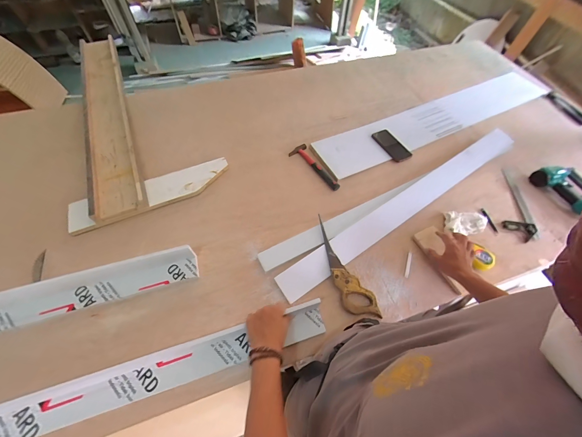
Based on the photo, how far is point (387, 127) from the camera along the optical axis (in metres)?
1.006

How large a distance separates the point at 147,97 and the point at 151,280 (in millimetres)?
891

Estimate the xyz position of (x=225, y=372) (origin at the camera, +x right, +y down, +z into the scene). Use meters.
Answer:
(-0.155, 0.367, 0.589)

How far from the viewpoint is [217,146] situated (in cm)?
102.4

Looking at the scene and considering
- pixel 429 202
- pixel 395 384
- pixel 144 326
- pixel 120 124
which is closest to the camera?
pixel 395 384

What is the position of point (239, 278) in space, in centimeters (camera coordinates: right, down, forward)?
(-14.7, 17.1, 70.9)

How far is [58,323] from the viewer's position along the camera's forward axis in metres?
0.620

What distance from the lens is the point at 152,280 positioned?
2.213 ft

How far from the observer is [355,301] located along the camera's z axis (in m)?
0.675

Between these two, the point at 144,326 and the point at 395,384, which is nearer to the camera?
the point at 395,384

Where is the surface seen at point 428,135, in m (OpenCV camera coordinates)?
(0.558, -0.337, 1.002)

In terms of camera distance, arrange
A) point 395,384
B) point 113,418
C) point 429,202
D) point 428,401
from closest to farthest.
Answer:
point 428,401
point 395,384
point 113,418
point 429,202

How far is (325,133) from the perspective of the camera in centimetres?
103.5

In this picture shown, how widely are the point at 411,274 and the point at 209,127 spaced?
105.6cm

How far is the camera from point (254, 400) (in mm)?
379

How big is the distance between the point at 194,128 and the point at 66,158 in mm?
481

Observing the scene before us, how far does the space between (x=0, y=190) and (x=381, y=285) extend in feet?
4.364

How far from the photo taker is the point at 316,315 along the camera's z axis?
2.074 ft

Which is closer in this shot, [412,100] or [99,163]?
[99,163]

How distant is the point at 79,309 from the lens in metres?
0.639

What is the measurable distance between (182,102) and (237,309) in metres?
1.017

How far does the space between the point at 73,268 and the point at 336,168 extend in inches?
35.85

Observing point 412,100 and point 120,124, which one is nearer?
point 120,124
